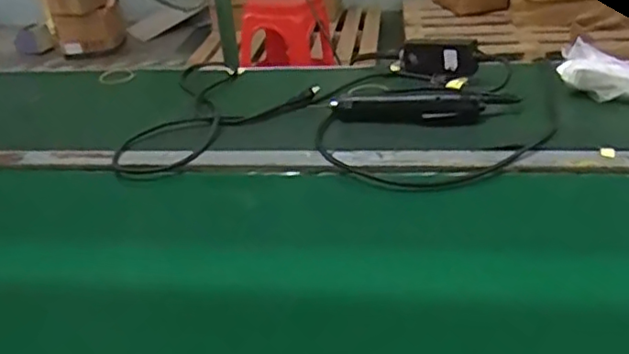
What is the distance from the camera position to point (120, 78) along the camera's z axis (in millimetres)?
1135

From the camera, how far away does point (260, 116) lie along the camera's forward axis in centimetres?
91.2

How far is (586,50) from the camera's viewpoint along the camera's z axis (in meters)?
0.904

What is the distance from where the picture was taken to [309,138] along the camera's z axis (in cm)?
86.3

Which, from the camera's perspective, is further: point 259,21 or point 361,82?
point 259,21

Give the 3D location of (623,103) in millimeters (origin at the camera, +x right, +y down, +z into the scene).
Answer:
(426, -102, 860)

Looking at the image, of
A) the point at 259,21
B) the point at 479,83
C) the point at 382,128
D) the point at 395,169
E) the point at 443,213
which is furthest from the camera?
the point at 259,21

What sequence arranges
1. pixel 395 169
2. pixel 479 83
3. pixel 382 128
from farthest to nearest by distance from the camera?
pixel 479 83
pixel 382 128
pixel 395 169

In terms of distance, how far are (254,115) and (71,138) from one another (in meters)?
0.452

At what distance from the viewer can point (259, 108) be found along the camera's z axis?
37.00 inches

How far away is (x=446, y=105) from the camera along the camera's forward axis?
2.781 feet

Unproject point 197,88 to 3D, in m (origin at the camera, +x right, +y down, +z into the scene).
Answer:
(-0.189, -0.143, 1.008)

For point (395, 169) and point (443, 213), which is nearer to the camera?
point (443, 213)

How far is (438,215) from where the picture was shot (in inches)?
27.34

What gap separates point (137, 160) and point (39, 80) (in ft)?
1.122

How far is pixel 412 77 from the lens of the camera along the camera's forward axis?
100.1 cm

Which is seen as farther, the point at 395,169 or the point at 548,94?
the point at 548,94

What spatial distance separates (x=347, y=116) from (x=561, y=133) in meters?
0.284

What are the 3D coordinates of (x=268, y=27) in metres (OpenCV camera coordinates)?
(-0.207, -0.667, 2.791)

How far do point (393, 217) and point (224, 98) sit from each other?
39.4 cm

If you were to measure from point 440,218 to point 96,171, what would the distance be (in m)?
0.457

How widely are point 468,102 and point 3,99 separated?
0.739m

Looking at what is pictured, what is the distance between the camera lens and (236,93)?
1.011 metres
